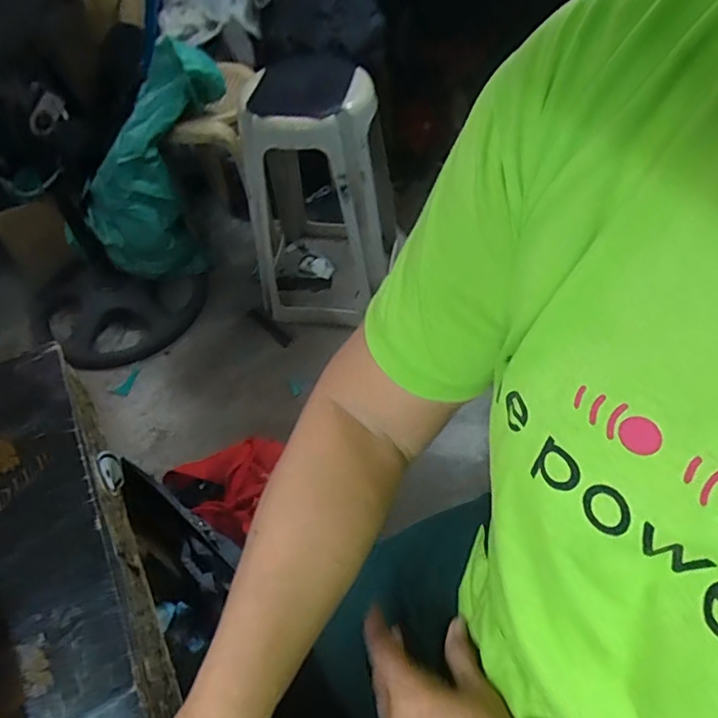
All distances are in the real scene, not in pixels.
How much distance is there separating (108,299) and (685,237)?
1.51m

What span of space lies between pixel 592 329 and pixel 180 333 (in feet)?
4.57

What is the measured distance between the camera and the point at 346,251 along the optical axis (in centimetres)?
153.9

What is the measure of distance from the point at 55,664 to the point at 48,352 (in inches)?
10.49

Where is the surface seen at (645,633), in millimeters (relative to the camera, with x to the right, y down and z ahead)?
(111, 106, 209)

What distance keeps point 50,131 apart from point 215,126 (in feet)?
1.21

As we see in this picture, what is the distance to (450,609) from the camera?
1.368 feet

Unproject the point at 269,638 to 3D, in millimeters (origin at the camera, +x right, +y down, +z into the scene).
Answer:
(-47, 147, 284)

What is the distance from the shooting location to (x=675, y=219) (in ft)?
0.61

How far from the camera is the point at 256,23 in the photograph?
4.586ft

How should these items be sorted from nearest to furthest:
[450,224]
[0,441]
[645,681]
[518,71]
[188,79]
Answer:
[645,681], [518,71], [450,224], [0,441], [188,79]

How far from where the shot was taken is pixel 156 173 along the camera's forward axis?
127.4 centimetres

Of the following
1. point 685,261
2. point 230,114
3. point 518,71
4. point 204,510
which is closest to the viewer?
point 685,261

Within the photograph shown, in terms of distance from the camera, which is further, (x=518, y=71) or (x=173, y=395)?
(x=173, y=395)

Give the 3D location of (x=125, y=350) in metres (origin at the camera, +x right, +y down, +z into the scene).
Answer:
(-0.628, -0.023, 1.447)

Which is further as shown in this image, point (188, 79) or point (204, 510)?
point (188, 79)

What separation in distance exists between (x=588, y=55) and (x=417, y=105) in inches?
56.95

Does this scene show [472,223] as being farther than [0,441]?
No

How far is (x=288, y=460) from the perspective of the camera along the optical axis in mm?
343

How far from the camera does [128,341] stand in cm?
146.1

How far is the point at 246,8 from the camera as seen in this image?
131.4cm

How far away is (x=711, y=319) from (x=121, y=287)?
1.51 m

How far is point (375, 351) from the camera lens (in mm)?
323
